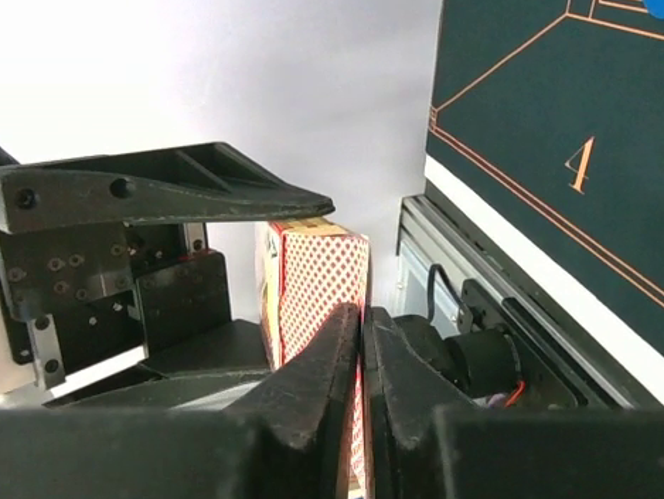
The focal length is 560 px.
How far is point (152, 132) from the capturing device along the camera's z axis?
2.065ft

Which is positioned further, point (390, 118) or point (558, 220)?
point (390, 118)

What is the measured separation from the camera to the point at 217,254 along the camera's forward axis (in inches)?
11.23

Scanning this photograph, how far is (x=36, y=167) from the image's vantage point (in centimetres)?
21.4

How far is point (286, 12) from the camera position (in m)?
0.60

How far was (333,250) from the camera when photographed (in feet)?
0.58

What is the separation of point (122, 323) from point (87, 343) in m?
0.02

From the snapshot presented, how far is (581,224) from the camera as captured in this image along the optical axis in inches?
16.70

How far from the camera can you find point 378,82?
66.5 centimetres

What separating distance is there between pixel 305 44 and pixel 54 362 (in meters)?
0.48

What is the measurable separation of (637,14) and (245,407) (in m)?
0.39

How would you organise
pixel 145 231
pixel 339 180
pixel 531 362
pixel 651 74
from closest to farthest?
pixel 145 231
pixel 651 74
pixel 531 362
pixel 339 180

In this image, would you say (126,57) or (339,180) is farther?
(339,180)

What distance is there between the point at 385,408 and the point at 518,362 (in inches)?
18.54

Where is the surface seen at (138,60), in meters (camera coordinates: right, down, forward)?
(-0.201, -0.196, 0.589)

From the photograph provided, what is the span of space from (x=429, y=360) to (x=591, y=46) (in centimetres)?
28.1

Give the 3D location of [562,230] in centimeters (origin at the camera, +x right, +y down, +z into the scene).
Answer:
(19.1, -1.6, 44.8)

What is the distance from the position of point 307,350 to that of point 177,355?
172 millimetres

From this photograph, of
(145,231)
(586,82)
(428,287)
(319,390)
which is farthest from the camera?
(428,287)

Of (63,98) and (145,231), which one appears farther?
(63,98)

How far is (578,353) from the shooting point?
1.488ft

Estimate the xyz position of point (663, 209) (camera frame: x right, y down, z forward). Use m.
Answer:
(0.215, -0.026, 0.345)

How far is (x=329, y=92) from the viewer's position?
25.86 inches
